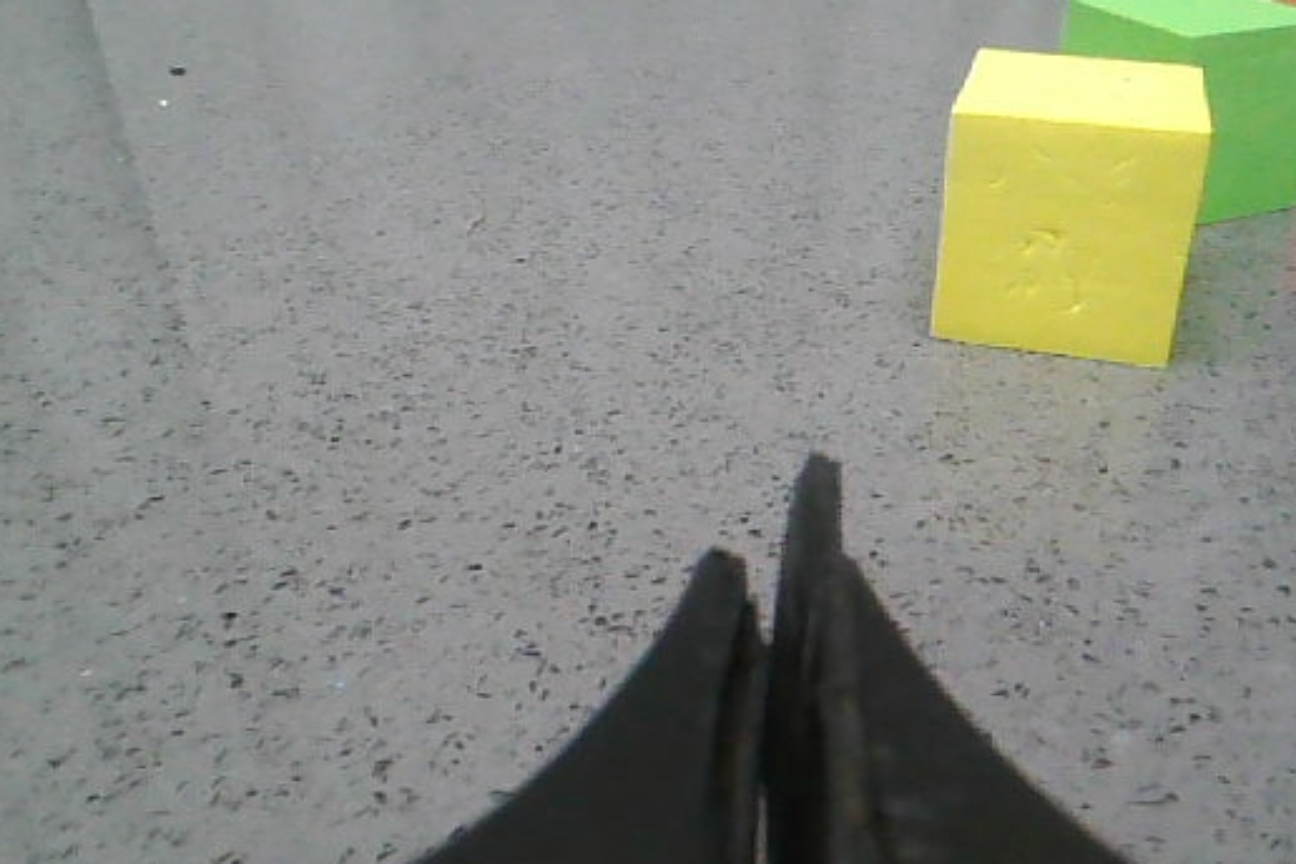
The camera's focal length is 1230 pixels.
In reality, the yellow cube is 5.8 cm wide.
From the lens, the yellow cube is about 29.0 cm away.
